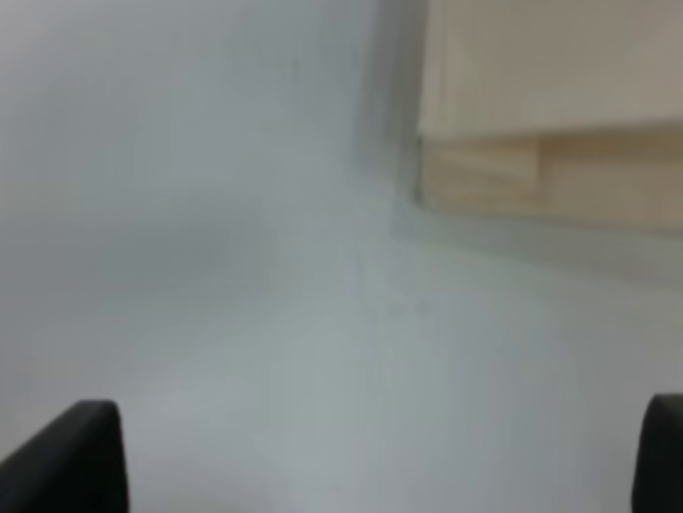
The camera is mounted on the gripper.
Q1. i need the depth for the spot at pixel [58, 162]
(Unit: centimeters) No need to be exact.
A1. 44

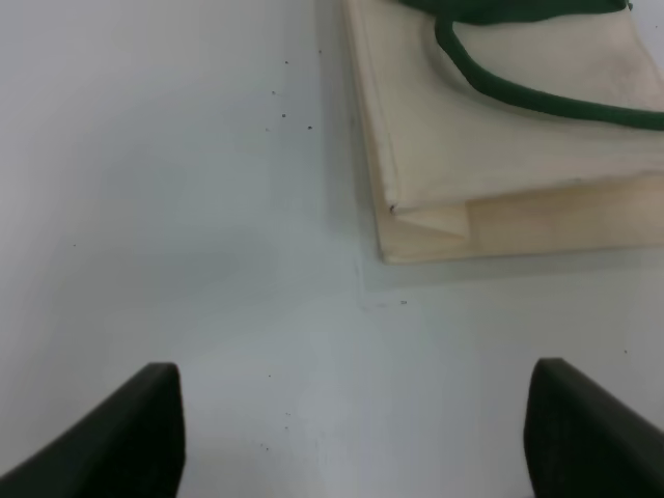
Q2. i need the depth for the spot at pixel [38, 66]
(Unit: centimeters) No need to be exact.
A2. 52

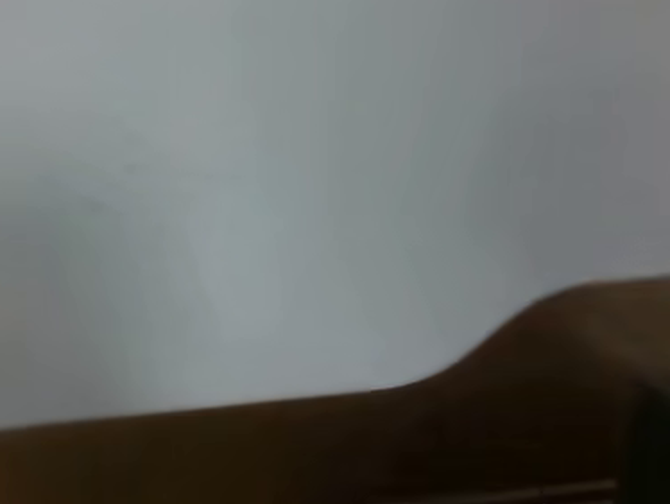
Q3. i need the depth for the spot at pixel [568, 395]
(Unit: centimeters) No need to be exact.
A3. 33

